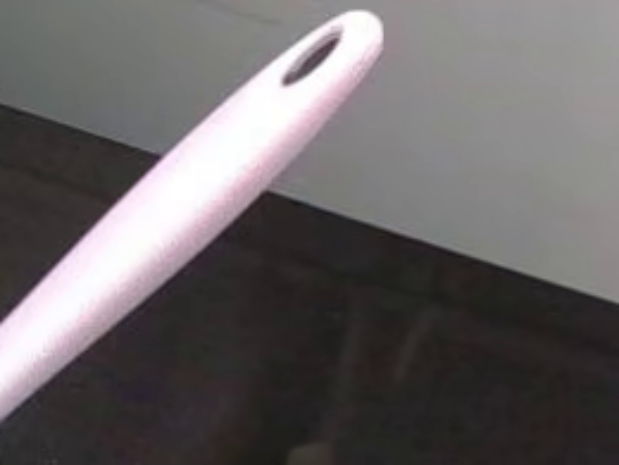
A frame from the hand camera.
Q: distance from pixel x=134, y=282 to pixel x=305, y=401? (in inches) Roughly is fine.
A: 8
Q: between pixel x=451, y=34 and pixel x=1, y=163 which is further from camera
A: pixel x=451, y=34
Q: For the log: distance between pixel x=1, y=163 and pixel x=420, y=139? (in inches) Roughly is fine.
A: 16
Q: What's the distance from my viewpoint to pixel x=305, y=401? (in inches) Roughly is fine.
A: 13
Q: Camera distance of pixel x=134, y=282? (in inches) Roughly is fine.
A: 5
